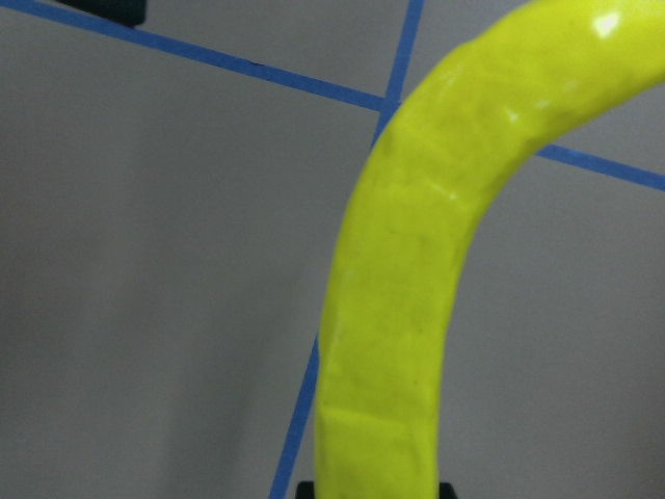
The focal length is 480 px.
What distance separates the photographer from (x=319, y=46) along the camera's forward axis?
0.326m

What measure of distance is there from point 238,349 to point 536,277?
0.666 ft

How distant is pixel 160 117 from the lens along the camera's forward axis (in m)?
0.326

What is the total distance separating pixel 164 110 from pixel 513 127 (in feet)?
0.910

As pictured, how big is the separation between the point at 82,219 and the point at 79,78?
0.098 metres

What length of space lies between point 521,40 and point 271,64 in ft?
0.818

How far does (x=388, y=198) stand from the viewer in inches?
4.39

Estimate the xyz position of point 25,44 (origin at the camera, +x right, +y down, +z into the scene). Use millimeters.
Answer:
(-213, -141, 330)

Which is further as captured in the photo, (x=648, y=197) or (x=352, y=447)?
(x=648, y=197)

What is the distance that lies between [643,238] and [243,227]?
0.265m

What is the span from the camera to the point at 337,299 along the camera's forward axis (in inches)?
4.66

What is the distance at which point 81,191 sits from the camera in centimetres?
32.5

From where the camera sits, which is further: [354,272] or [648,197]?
[648,197]

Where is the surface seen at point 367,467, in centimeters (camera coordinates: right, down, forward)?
(0.8, 5.3, 11.5)

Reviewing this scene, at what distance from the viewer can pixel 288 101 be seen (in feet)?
1.065

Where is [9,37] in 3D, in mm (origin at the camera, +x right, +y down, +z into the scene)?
(-224, -146, 330)

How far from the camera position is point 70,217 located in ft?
1.064

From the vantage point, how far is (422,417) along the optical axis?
11.5 centimetres

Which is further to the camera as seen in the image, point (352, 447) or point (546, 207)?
point (546, 207)

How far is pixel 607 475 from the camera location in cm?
30.9

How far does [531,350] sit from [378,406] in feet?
0.770
